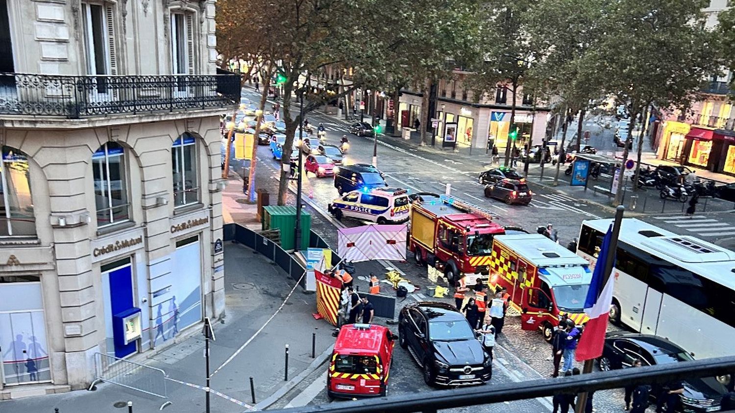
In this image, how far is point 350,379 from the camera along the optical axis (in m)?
14.5

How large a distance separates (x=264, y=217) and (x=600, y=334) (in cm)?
2012

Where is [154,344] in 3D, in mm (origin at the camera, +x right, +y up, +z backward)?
(-6120, -3958, -16688)

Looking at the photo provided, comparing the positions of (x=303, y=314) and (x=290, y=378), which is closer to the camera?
(x=290, y=378)

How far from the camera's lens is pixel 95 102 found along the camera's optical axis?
13.7 metres

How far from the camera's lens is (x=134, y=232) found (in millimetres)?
15688

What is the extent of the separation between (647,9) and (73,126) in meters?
33.1

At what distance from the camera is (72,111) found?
1309cm

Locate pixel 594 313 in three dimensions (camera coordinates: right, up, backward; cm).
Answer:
(379, -179, -970)

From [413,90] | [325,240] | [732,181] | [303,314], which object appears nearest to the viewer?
[303,314]

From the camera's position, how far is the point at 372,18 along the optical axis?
27.7 metres

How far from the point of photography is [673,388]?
3.78 m

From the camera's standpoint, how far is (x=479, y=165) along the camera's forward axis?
50.9 meters

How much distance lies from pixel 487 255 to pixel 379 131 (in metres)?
27.0

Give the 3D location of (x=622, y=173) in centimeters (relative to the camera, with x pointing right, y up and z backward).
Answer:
(1602, 209, -3647)

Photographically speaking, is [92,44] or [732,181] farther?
[732,181]

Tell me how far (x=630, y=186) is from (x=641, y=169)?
149 inches

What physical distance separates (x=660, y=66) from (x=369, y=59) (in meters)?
18.1

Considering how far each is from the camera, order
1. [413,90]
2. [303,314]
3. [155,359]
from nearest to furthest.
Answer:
[155,359] → [303,314] → [413,90]

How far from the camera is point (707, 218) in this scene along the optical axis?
35.8 metres

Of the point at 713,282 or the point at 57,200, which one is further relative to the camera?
the point at 713,282

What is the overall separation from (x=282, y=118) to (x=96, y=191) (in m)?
57.2

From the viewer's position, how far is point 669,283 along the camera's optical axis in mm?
18047
